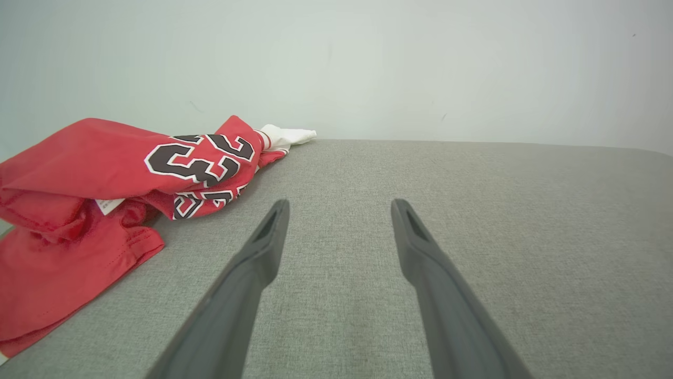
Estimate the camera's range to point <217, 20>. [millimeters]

Point <217, 20> sits about 504 mm away.

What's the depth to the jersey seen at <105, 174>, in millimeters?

The camera is 214 mm from the jersey seen at <105, 174>.

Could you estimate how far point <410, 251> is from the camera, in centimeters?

Roughly 8.6 cm.

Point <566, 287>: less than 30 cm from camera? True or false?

True

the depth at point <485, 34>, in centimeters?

50.6 cm, roughly.

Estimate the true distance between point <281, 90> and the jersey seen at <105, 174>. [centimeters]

Approximately 43.5 cm.

